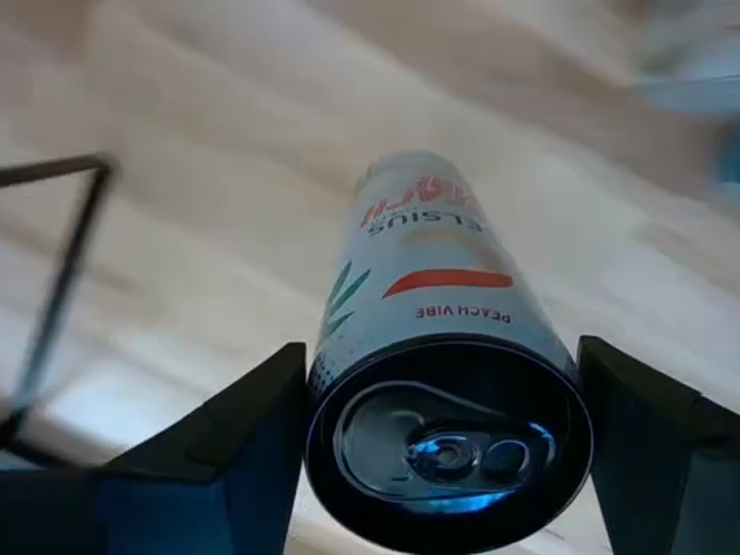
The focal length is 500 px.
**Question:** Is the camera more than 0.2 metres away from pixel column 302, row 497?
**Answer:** yes

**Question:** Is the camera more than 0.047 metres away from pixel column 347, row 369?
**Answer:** yes

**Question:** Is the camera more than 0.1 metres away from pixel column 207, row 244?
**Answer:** yes

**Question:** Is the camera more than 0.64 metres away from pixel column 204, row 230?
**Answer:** no

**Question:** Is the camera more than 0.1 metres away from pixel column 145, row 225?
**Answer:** yes

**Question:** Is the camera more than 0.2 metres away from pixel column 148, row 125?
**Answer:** yes

